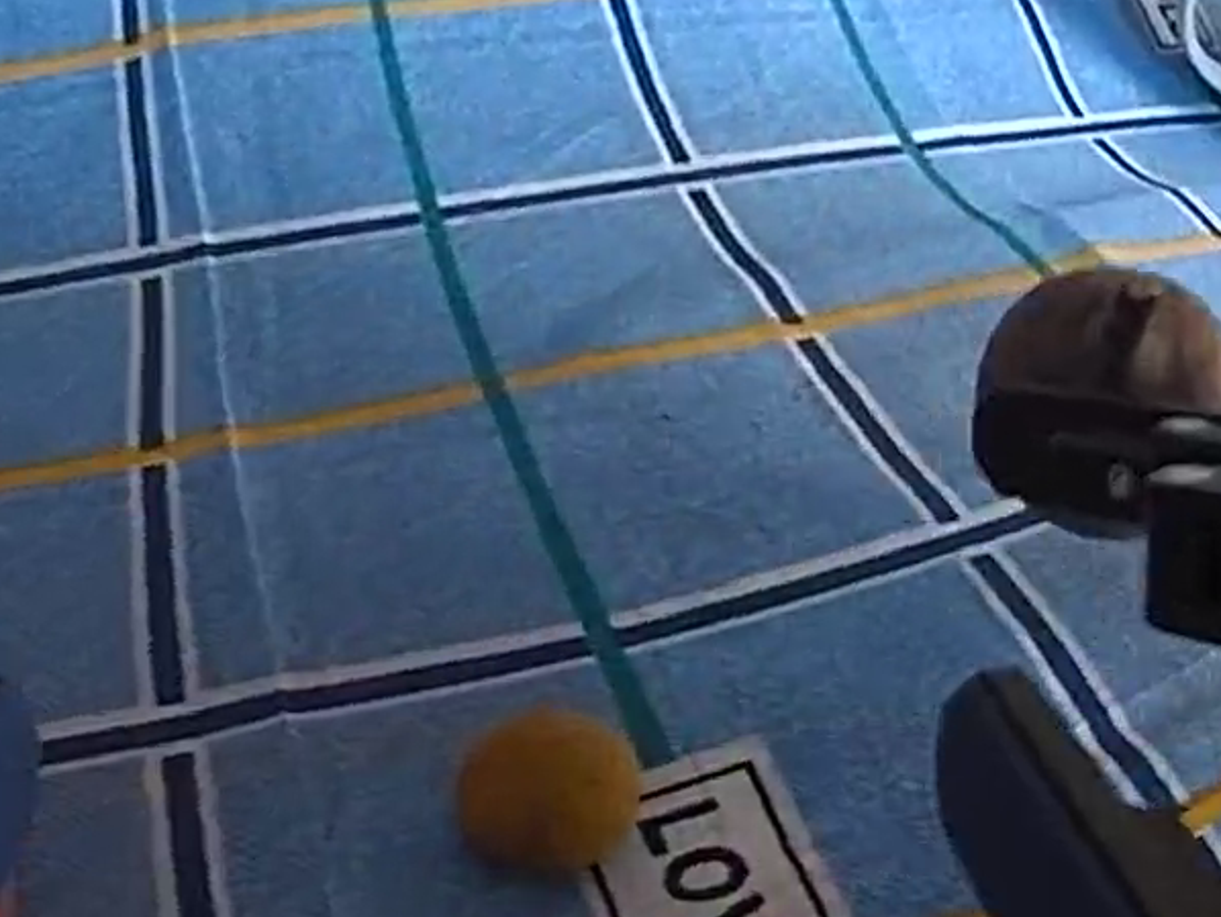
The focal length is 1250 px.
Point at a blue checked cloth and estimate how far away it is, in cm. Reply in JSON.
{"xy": [317, 354], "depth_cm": 29.8}
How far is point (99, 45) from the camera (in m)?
0.365
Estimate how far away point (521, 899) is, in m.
0.175
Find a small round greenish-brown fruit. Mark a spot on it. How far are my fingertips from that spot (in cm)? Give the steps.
Where the fingertips would meet: at (479, 672), depth ≈ 13.1 cm
Small round greenish-brown fruit: at (544, 779), depth ≈ 17.5 cm
Ahead = object depth - fingertip depth = 17.5 - 13.1 = 4.4 cm
Right of the fingertips ≈ 0.9 cm
Down from the fingertips ≈ 2.8 cm
Total distance = √(ahead² + right² + down²) = √(4.4² + 0.9² + 2.8²) = 5.3 cm
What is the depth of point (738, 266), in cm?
32.4
